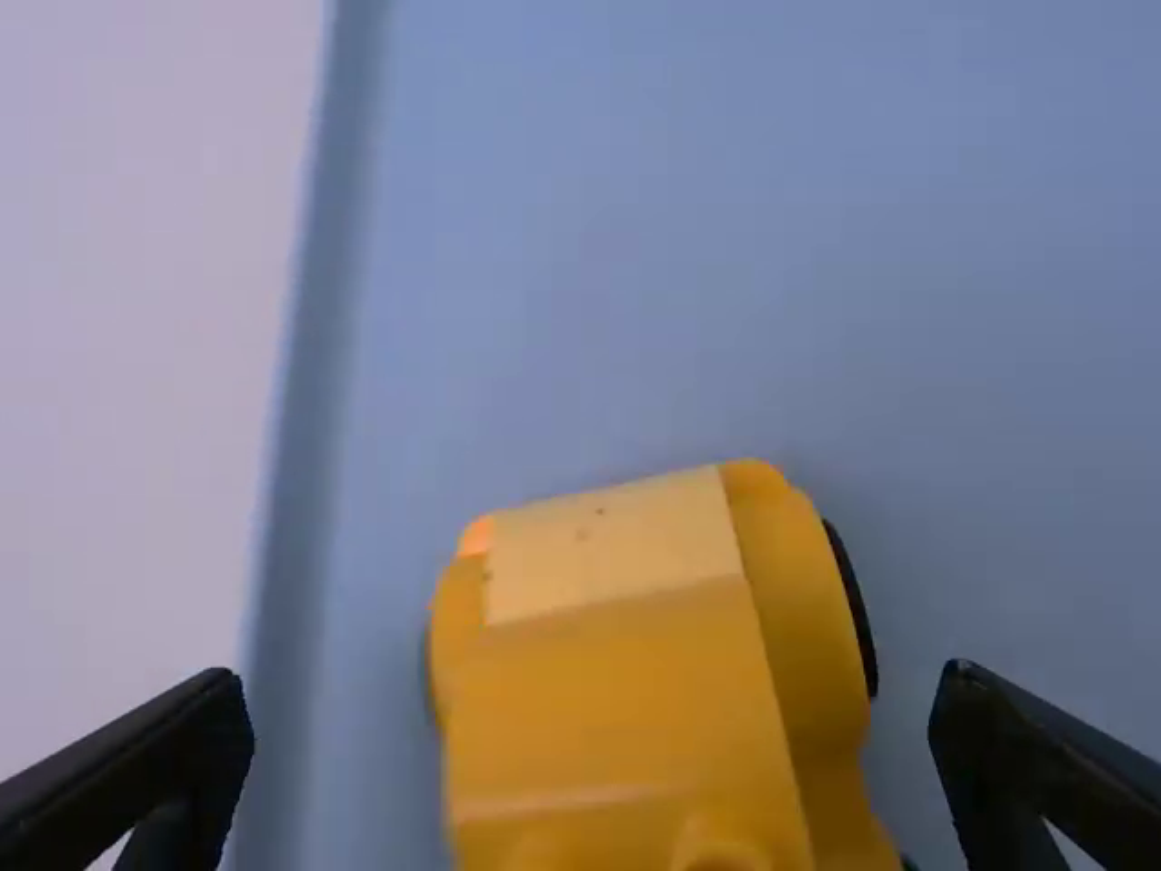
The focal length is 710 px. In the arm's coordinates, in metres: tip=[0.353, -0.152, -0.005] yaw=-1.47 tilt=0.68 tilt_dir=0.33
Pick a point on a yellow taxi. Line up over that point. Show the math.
Yellow taxi: at (617, 710)
Where the gripper would land: (587, 704)
Gap right in the image ≈ 0.006 m
Gap up in the image ≈ 0.002 m
Image right, in the arm's axes = (cos(yaw), sin(yaw)) = (cos(-1.47), sin(-1.47)) = (0.101, -0.995)
Image up, in the arm's axes = (-sin(yaw), cos(yaw)) = (0.995, 0.101)
Move = gap right * image right + gap up * image up = 0.006 * (0.101, -0.995) + 0.002 * (0.995, 0.101) = (0.003, -0.006) m
Target = tip + move = (0.353, -0.152) + (0.003, -0.006) = (0.356, -0.158) m
Length of the move = sqrt(0.003^2 + (-0.006)^2) = 0.007 m
Lined up already (within 0.02 m)? 0.007 < 0.02, so yes
